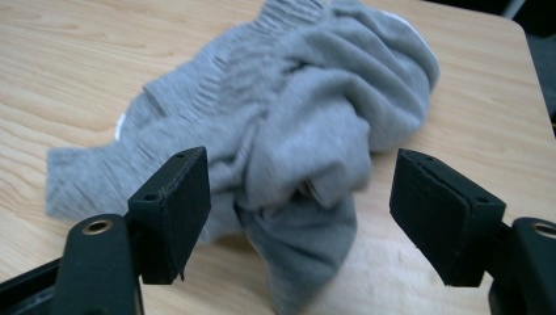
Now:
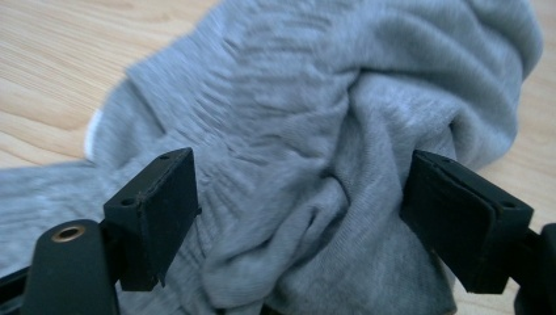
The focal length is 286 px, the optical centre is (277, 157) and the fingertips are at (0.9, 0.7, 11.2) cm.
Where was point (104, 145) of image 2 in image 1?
[127, 135]
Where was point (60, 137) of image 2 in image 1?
[91, 136]
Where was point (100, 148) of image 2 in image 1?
[124, 137]
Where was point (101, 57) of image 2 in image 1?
[121, 81]
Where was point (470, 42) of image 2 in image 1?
[381, 56]
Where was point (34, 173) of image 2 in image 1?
[79, 150]
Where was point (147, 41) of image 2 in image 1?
[156, 70]
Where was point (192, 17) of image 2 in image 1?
[191, 53]
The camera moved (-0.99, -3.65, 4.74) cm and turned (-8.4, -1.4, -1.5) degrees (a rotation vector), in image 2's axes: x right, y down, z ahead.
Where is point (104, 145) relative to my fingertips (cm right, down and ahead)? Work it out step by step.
Match in image 1: (127, 135)
Lens distortion: small
Without the rotation = (127, 135) rotated by (8.4, 1.4, 1.5) degrees = (134, 89)
Shift in y = 89 - 145 = -56 px
Pixels from centre = 89 - 157 = -68 px
Depth = (focal length · move down - pixels from centre · move ahead) / shift = (286 · (-3.65) - (-68) · 4.74) / (-56) = (-1043.9 - (-322.32)) / (-56) = -721.58 / (-56) = 12.9 cm
Right of the camera = (x - centre x) · depth / focal length = (104 - 277) · 12.9 / 286 = -7.8 cm
Down from the camera = (y - centre y) · depth / focal length = (145 - 157) · 12.9 / 286 = -0.5 cm
Offset = (right, down, depth) - fingertips = (-7.8, -0.5, 12.9) - (0.9, 0.7, 11.2) = (-8.7, -1.2, 1.7) cm
Between the fingers? no
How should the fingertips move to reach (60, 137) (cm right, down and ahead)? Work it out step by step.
Match in image 1: (91, 136)
Lens distortion: small
Without the rotation = (91, 136) rotated by (8.4, 1.4, 1.5) degrees = (98, 89)
Shift in y = 89 - 137 = -48 px
Pixels from centre = 89 - 157 = -68 px
Depth = (focal length · move down - pixels from centre · move ahead) / shift = (286 · (-3.65) - (-68) · 4.74) / (-48) = (-1043.9 - (-322.32)) / (-48) = -721.58 / (-48) = 15.0 cm
Right of the camera = (x - centre x) · depth / focal length = (60 - 277) · 15.0 / 286 = -11.4 cm
Down from the camera = (y - centre y) · depth / focal length = (137 - 157) · 15.0 / 286 = -1.0 cm
Offset = (right, down, depth) - fingertips = (-11.4, -1.0, 15.0) - (0.9, 0.7, 11.2) = (-12.3, -1.7, 3.8) cm
Between the fingers? no
